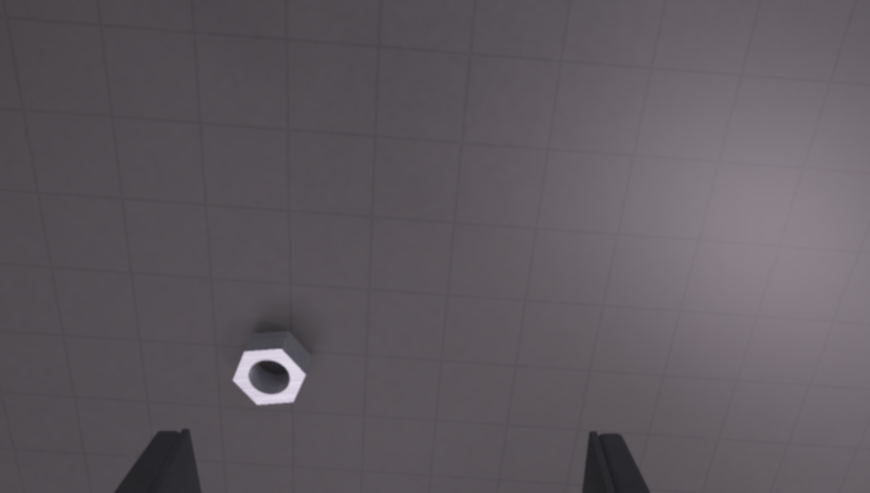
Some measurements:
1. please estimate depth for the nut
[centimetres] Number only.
28.3
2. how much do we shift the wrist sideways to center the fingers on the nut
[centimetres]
left 6.1
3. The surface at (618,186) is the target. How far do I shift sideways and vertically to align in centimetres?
right 7.5, up 1.0
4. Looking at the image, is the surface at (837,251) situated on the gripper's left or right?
right
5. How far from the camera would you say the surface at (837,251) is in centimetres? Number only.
26.3
